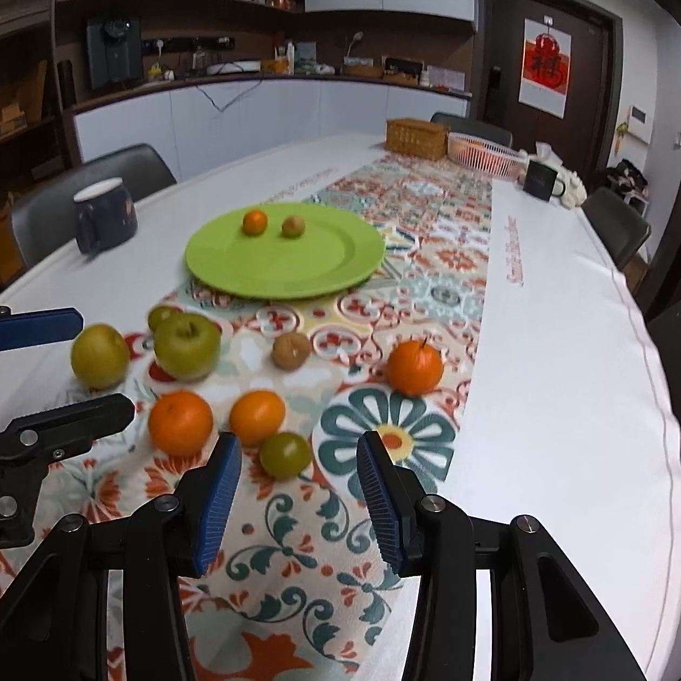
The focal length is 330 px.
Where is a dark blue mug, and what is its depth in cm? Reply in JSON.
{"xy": [104, 215], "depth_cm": 36.5}
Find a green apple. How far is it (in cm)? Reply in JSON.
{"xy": [187, 346], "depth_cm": 21.4}
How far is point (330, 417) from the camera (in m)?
0.220
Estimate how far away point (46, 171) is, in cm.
147.4
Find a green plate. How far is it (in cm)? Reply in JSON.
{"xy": [321, 271], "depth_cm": 33.3}
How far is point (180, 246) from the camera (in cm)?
39.3
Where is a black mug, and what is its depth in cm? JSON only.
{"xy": [541, 180], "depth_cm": 60.2}
